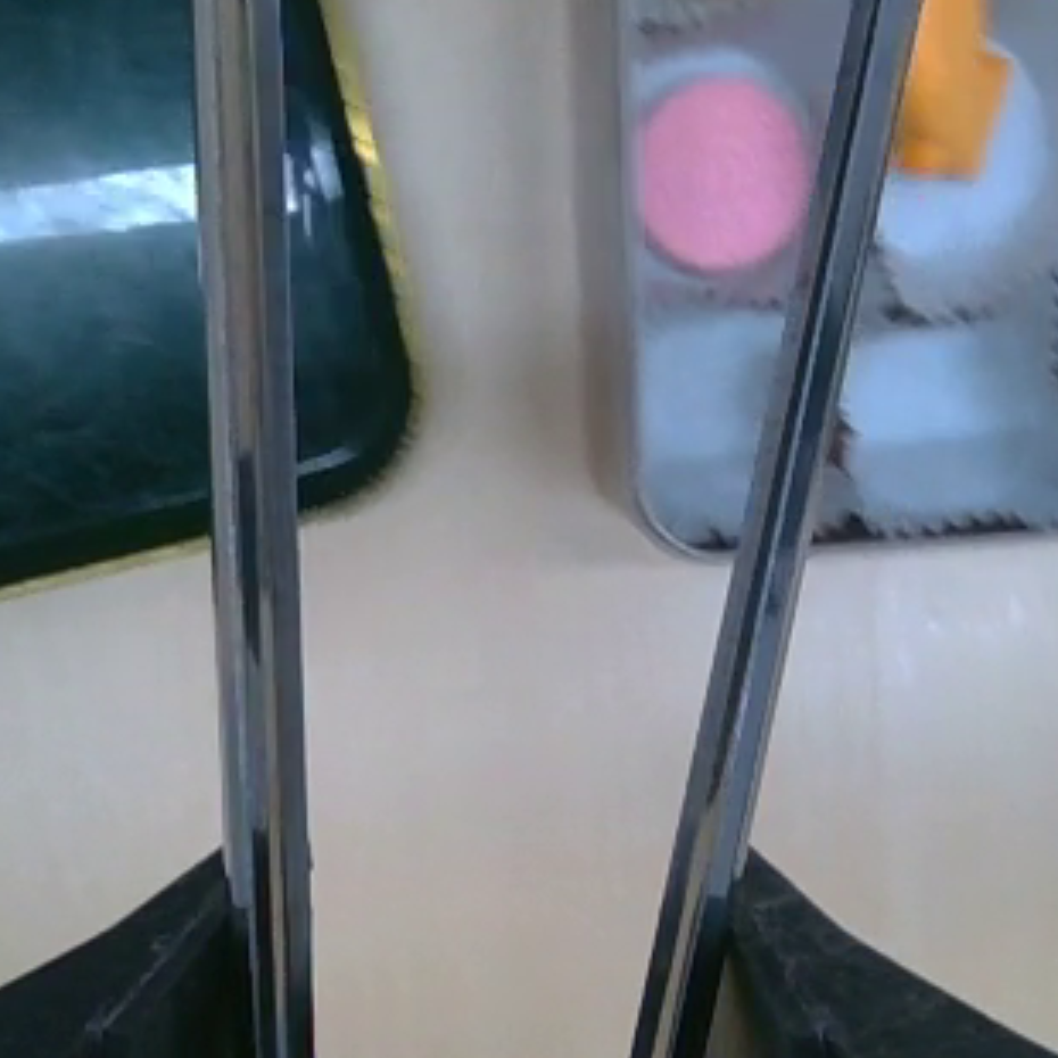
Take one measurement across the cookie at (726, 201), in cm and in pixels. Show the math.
True size: about 4.2 cm
Edge pixels: (726, 76), (726, 271)
Size in pixels = 271 - 76 = 195 px
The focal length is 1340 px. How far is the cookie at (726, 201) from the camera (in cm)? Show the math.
Distance from the camera = focal length * true size / size in pixels = 1340 * 4.2 / 195 = 28.9 cm
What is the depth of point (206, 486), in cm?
32.7
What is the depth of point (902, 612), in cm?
36.3
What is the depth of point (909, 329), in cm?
31.6
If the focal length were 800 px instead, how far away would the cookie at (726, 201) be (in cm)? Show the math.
Distance from the camera = focal length * true size / size in pixels = 800 * 4.2 / 195 = 17.2 cm
